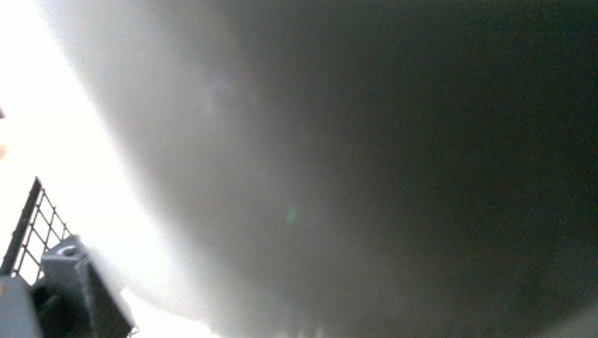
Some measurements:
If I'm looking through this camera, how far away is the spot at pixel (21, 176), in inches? 12.2 inches
